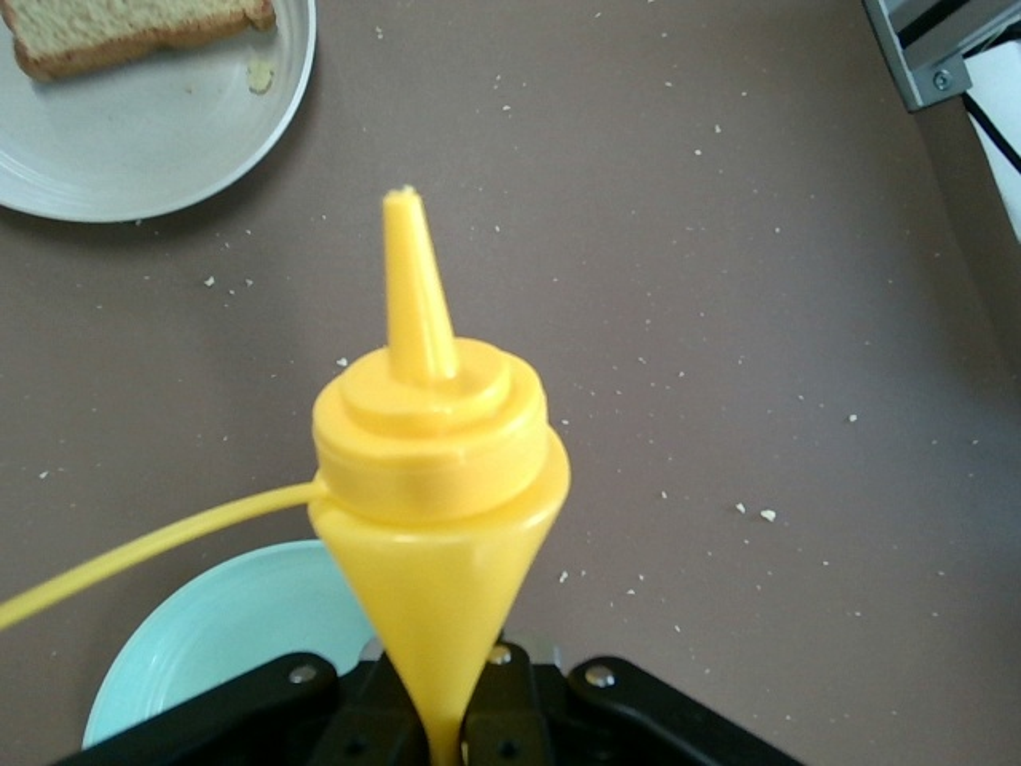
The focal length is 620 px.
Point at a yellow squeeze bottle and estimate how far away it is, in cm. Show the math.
Pixel: (444, 474)
Endpoints: (314, 440), (553, 521)
Span in the image = sqrt((553 - 314)**2 + (521 - 440)**2) = 252 px
Physical span ~ 4.4 cm
Depth = focal length * physical span / span in the image = 620 * 4.4 / 252 = 10.8 cm
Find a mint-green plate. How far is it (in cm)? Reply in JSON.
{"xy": [272, 602], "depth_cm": 29.7}
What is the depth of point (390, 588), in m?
0.10
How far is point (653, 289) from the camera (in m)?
0.34
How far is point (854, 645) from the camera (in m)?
0.35
